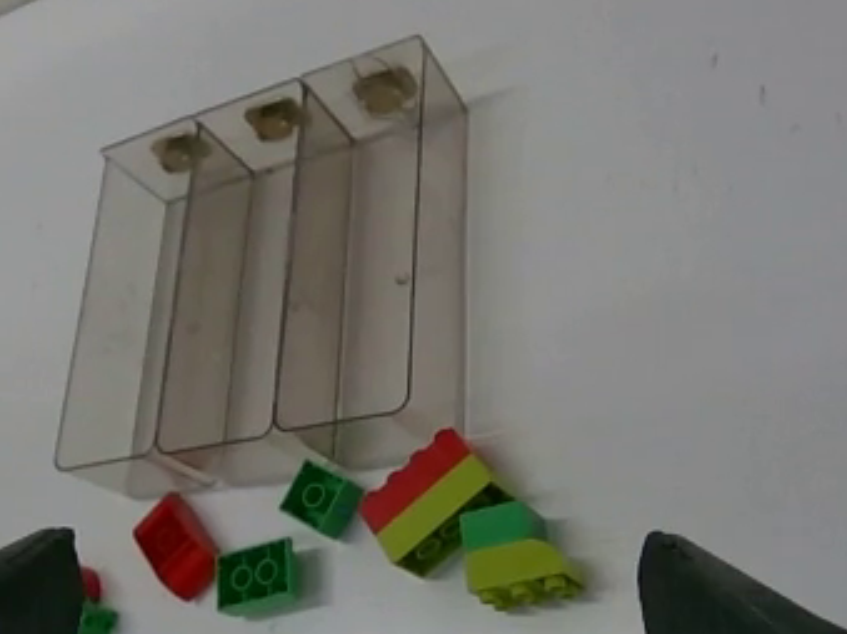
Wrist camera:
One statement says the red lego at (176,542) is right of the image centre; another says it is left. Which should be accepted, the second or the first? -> The second.
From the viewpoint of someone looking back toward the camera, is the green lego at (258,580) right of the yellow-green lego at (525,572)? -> Yes.
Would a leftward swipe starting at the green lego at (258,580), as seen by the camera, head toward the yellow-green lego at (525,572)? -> No.
